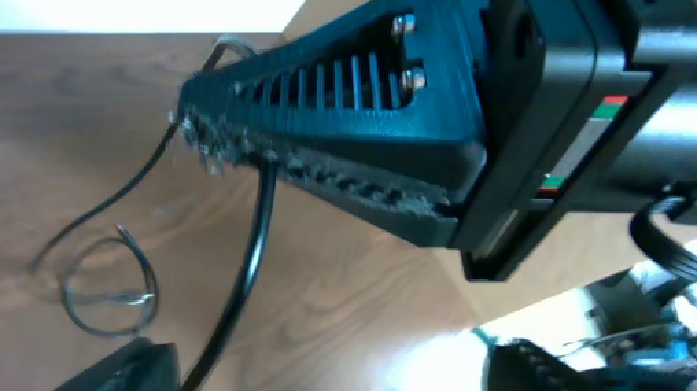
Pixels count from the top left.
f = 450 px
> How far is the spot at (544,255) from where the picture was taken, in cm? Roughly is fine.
89 centimeters.
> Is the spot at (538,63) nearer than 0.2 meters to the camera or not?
Yes.
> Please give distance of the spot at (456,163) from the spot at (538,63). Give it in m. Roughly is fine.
0.03 meters.
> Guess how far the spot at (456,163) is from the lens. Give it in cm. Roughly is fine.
10 centimeters.
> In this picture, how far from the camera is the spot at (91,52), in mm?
654 millimeters.
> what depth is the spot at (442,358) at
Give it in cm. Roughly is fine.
85 centimeters.
